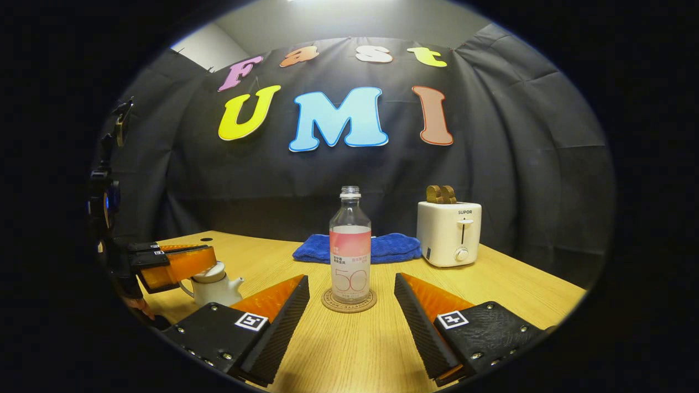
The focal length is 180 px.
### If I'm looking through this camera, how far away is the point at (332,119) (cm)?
approx. 55.6 cm

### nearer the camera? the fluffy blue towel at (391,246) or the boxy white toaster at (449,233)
the boxy white toaster

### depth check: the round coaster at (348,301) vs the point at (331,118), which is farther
the point at (331,118)

